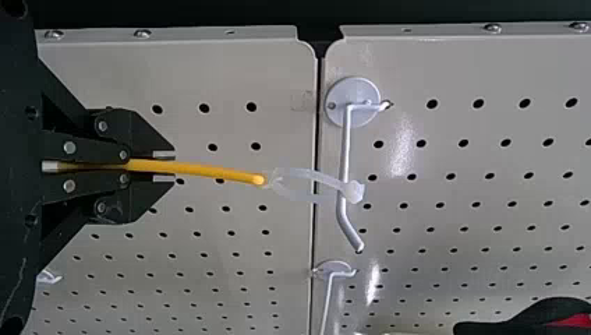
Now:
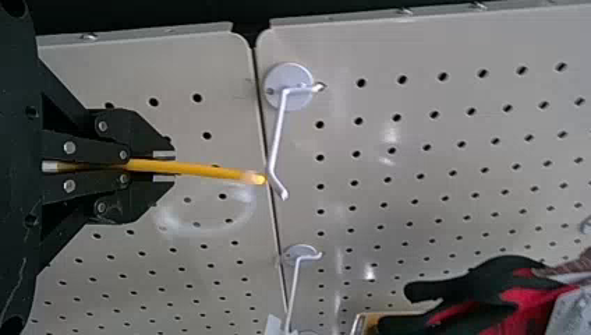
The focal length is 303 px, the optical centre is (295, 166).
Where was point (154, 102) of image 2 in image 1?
[204, 108]
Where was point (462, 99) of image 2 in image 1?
[541, 129]
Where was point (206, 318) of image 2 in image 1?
[228, 321]
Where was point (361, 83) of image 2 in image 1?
[432, 104]
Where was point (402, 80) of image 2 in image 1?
[477, 104]
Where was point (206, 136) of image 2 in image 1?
[255, 146]
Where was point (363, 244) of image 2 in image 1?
[400, 266]
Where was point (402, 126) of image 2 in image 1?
[467, 152]
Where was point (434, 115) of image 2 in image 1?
[505, 143]
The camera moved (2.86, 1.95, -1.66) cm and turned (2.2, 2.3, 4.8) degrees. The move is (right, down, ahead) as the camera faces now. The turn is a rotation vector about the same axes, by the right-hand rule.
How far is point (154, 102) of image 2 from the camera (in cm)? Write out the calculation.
Match in image 1: (204, 108)
Lens distortion: small
Without the rotation = (204, 108) rotated by (-2.2, -2.3, -4.8) degrees = (187, 128)
Shift in x = 187 - 154 = 33 px
Pixels from centre = 187 - 295 = -108 px
Depth = (focal length × move right - pixels from centre × move ahead) / shift = (303 × 2.86 - (-108) × (-1.66)) / 33 = (866.58 - 179.28) / 33 = 687.3 / 33 = 20.8 cm
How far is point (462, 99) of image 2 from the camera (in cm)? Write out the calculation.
Match in image 1: (541, 129)
Lens distortion: small
Without the rotation = (541, 129) rotated by (-2.2, -2.3, -4.8) degrees = (517, 122)
Shift in x = 517 - 462 = 55 px
Pixels from centre = 517 - 295 = 222 px
Depth = (focal length × move right - pixels from centre × move ahead) / shift = (303 × 2.86 - 222 × (-1.66)) / 55 = (866.58 - (-368.52)) / 55 = 1235.1 / 55 = 22.5 cm
